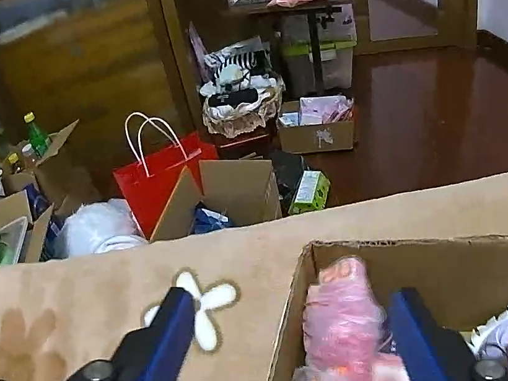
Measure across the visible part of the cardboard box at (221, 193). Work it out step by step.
True size ≈ 22.3 cm
Endpoints: (167, 203), (276, 183)
Size in the image = √((276 - 167)² + (203 - 183)²) = 111 px
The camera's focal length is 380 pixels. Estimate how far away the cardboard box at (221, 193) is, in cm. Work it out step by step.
Distance from the camera = focal length × true size / size in the image = 380 × 22.3 / 111 = 76.3 cm
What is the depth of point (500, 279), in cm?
22.0
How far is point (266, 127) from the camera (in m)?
1.179
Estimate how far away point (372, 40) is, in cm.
182.3
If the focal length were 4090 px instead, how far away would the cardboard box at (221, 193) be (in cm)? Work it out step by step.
Distance from the camera = focal length × true size / size in the image = 4090 × 22.3 / 111 = 821.7 cm
